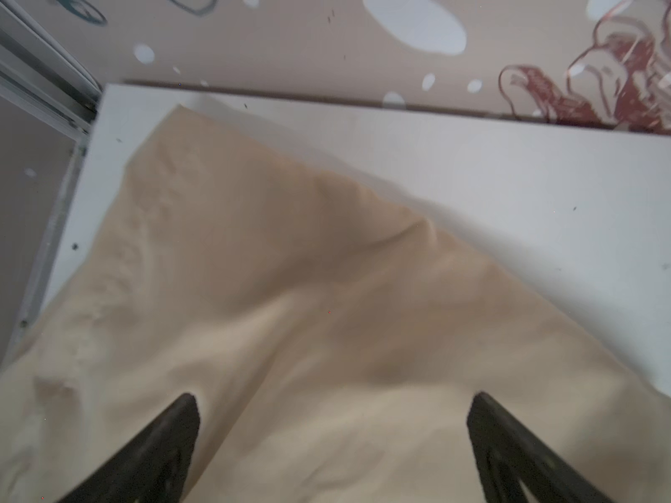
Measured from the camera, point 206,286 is 14.6 cm away.
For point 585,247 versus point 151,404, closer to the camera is point 151,404.
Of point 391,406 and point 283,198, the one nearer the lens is point 391,406.
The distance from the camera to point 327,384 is 12.7 cm.
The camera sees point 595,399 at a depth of 11.6 cm.
